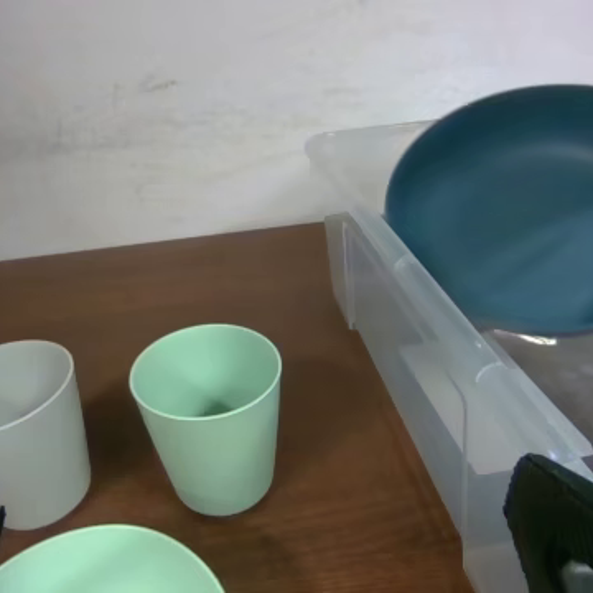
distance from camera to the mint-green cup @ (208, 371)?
About 12.4 in
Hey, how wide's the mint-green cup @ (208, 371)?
About 2.5 in
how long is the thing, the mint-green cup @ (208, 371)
About 4.0 in
